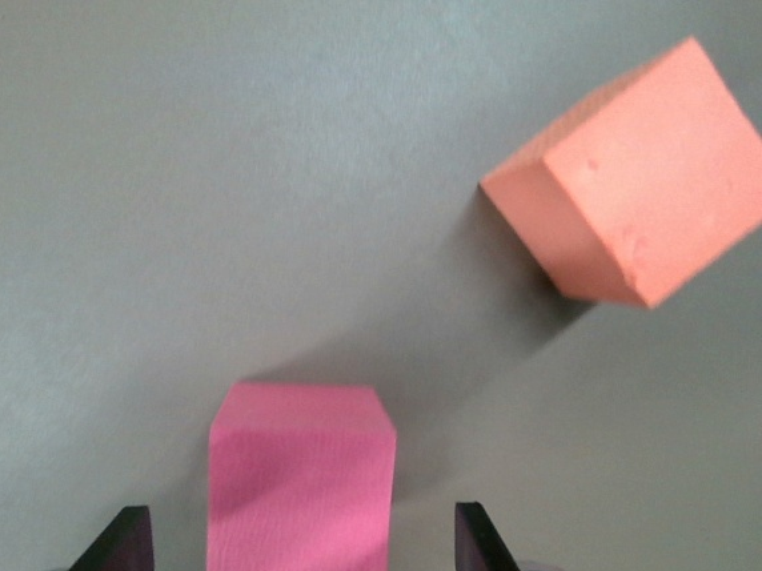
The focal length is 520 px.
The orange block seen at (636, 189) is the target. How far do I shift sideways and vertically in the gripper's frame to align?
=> 10.5 cm to the right; 10.1 cm up.
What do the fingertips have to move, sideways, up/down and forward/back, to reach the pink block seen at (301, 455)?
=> 0.1 cm to the left; 1.7 cm up; 0.3 cm forward.
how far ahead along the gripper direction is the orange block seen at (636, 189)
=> Approximately 0.9 cm.
